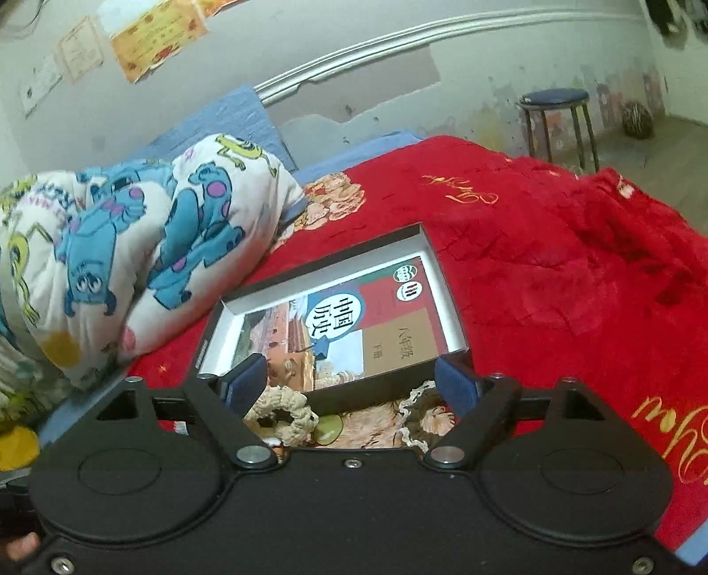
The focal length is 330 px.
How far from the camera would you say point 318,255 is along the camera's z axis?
1.781 feet

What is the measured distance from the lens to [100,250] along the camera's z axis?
0.46 m

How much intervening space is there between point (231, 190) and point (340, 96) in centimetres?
85.3

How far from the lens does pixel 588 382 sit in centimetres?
19.6

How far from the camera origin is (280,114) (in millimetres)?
1153

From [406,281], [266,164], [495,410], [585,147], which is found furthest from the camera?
[585,147]

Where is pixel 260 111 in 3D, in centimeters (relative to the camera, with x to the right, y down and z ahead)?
(-35.2, -64.2, 112.1)

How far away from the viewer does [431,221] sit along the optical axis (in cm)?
46.4

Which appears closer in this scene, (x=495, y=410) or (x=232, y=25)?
(x=495, y=410)

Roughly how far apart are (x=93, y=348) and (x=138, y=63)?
114.0cm

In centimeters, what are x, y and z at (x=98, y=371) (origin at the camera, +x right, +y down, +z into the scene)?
(-51.7, 19.0, 50.5)

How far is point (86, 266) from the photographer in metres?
0.45

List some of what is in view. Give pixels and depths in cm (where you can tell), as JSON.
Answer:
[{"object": "blue-topped stool", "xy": [557, 97], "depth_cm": 93.6}, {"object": "dark ball", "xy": [637, 119]}, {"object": "beige scrunchie", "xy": [283, 413], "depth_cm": 26.9}, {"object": "box", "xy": [453, 309]}]

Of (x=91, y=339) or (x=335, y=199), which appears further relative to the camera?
(x=335, y=199)

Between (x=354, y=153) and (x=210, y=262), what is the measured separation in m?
0.67

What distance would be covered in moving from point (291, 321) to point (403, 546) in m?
0.40

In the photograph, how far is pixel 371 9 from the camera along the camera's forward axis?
3.278ft

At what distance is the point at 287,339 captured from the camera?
0.40 metres
